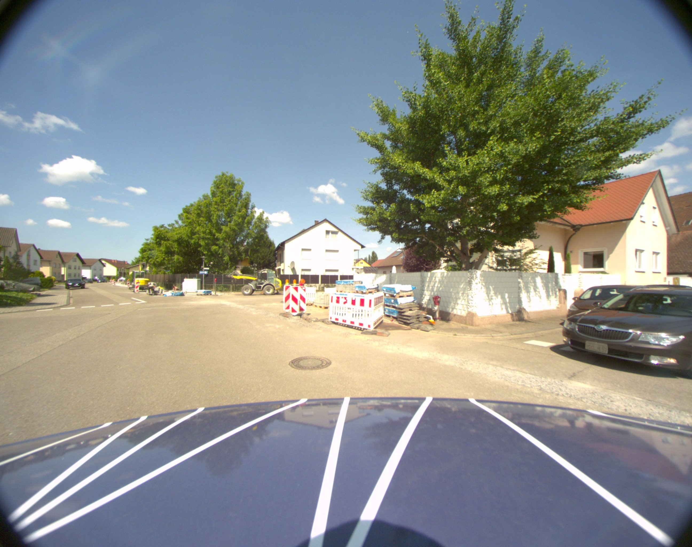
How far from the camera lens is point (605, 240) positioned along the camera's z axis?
14.9 meters

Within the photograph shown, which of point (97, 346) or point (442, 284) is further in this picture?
point (442, 284)

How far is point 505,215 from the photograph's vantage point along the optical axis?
24.7 feet

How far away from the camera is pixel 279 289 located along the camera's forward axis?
76.7 ft

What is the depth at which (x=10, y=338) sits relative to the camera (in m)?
6.57

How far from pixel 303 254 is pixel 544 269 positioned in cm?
2568

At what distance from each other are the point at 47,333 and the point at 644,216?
2953 cm

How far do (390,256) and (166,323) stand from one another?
44.9 metres

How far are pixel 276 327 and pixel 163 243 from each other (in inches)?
1033

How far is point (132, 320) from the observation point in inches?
359

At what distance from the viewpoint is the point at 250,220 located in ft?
95.3

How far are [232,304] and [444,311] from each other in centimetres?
1239

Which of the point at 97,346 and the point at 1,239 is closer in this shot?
the point at 97,346

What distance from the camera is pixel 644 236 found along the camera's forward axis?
1541 cm

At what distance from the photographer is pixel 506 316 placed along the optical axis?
366 inches

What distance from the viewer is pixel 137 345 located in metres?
5.83

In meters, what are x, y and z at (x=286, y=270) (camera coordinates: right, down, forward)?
(-8.04, -0.74, 32.14)

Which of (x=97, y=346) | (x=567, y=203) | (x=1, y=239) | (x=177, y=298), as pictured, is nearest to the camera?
(x=97, y=346)

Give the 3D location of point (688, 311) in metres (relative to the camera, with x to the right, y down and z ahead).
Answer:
(7.50, 0.78, 5.34)

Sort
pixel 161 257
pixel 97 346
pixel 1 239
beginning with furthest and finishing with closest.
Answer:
1. pixel 161 257
2. pixel 1 239
3. pixel 97 346

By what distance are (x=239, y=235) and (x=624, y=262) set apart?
3234cm

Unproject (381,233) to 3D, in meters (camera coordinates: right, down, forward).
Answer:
(1.56, -1.91, 10.96)

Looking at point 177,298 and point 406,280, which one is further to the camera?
point 177,298
